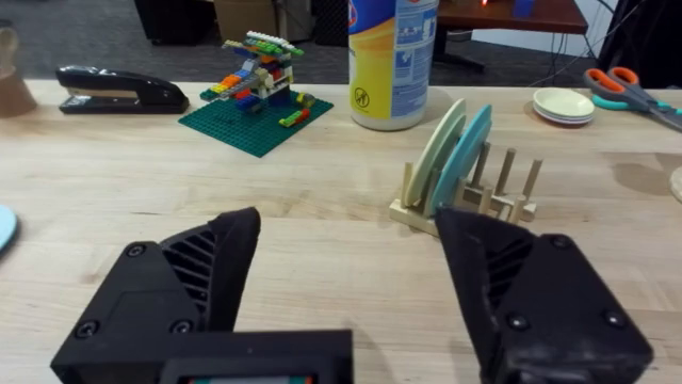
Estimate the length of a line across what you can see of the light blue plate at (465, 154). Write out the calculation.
Physical size: about 10.3 cm
Opposite edges: (432, 211), (491, 110)
Size in pixels = sqrt((491 - 432)^2 + (211 - 110)^2) = 117 px
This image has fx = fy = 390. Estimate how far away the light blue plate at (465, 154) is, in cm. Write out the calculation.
Depth = focal length * physical size / size in pixels = 390 * 10.3 / 117 = 34.3 cm
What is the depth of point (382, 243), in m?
0.377
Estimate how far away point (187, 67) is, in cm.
289.5
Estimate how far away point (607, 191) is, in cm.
43.1
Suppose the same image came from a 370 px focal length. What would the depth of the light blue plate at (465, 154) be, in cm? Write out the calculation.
Depth = focal length * physical size / size in pixels = 370 * 10.3 / 117 = 32.6 cm
